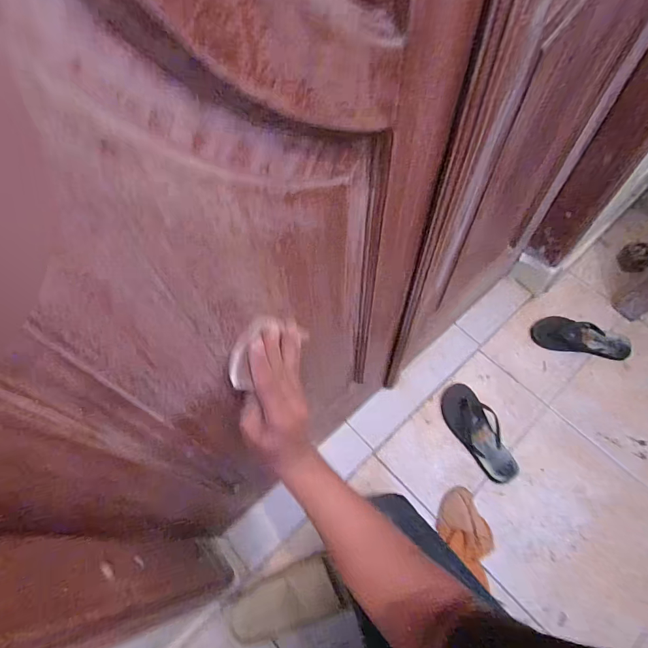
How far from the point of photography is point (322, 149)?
0.290 metres

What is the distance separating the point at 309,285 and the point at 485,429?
0.717 m

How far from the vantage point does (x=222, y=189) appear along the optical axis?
0.243 metres

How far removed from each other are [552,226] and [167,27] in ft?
3.232

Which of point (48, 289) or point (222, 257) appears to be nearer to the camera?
point (48, 289)

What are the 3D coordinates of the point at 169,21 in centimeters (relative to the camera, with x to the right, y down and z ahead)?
(-6.0, -11.8, 16.6)

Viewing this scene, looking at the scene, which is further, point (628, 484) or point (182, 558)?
point (628, 484)

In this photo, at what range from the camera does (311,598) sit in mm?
750

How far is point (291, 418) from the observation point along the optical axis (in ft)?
1.389

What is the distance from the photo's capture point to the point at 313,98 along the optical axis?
0.239 metres

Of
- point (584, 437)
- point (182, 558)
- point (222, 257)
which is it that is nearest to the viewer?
point (222, 257)

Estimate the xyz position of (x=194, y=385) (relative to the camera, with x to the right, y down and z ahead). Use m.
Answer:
(-0.115, 0.057, 0.356)

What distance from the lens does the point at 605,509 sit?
0.852 meters

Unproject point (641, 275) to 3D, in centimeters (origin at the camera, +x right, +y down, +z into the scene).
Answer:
(89.4, -13.2, 108.3)

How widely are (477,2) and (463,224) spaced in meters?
0.301

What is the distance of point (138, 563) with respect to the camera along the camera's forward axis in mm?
432

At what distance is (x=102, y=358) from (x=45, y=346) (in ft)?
0.121

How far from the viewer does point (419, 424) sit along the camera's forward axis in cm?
93.0

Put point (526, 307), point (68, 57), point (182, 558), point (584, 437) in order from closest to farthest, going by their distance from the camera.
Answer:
1. point (68, 57)
2. point (182, 558)
3. point (584, 437)
4. point (526, 307)

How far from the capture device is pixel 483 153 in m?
0.455

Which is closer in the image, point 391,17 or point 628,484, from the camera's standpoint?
point 391,17

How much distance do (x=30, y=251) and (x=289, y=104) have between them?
0.493 ft
